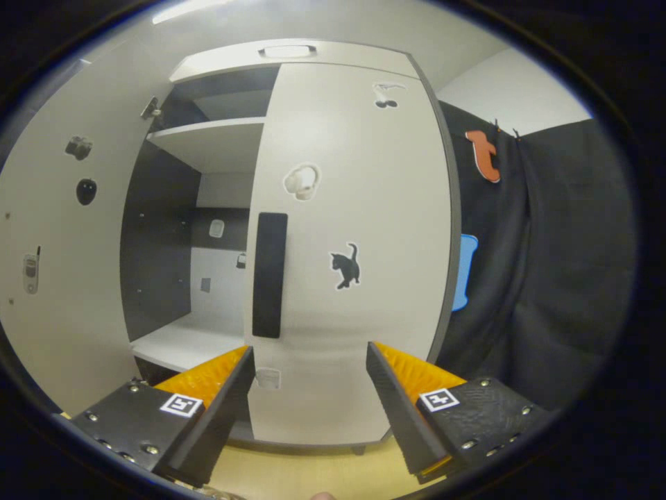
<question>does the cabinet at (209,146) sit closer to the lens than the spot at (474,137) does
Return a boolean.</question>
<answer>true</answer>
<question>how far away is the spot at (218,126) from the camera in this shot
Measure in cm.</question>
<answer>That's 27.9 cm.</answer>
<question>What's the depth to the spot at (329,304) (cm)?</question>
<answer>The depth is 24.3 cm.</answer>
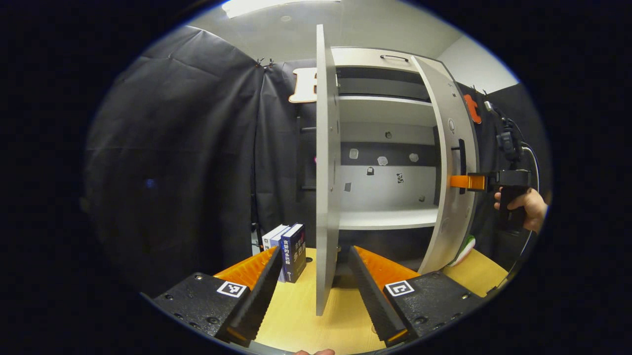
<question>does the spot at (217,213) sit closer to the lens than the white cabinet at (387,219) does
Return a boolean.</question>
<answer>false</answer>
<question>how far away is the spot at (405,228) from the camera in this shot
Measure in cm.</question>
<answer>That's 39.8 cm.</answer>
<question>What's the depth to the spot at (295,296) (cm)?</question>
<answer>The depth is 42.6 cm.</answer>
